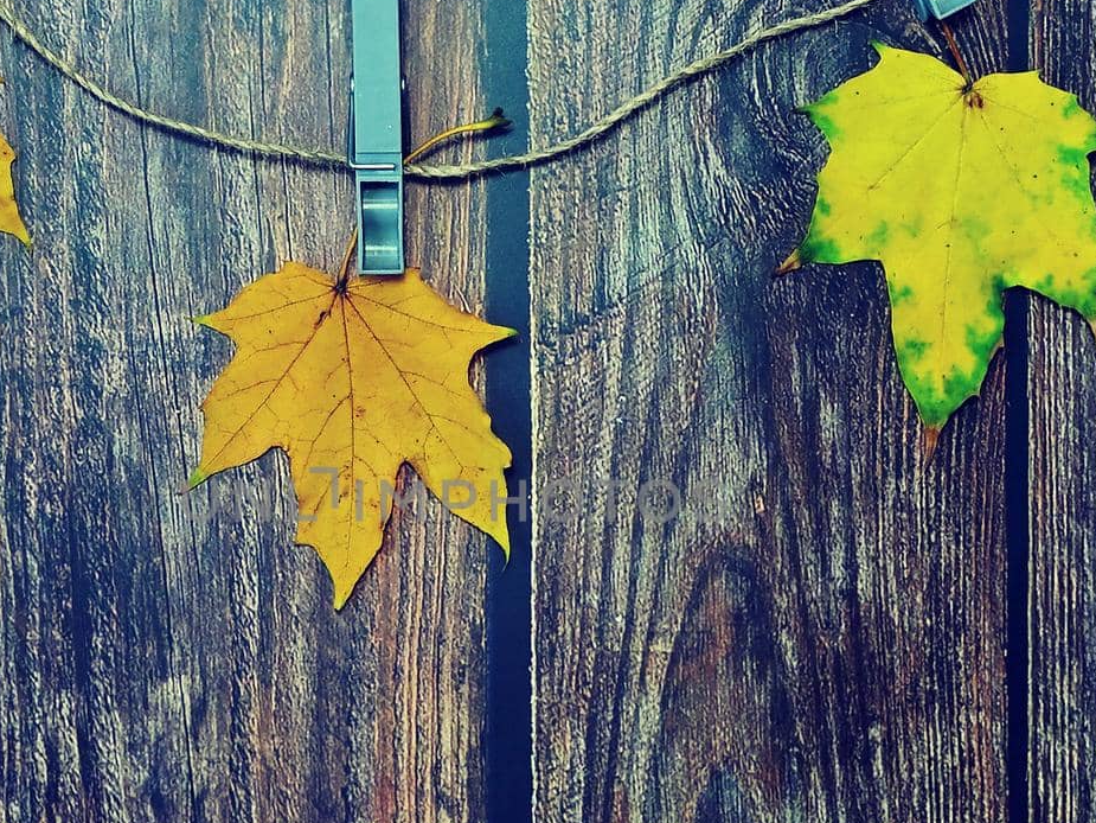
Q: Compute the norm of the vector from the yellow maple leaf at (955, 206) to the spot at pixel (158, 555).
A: They're about 17.8 cm apart.
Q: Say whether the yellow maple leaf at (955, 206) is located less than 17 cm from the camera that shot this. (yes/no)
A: No.
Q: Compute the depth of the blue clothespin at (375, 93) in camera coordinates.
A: Close to 38.1 cm.
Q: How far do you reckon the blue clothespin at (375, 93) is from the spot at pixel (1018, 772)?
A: 19.3 cm or so.
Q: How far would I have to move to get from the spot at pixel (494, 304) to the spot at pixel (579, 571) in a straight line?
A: 5.8 cm
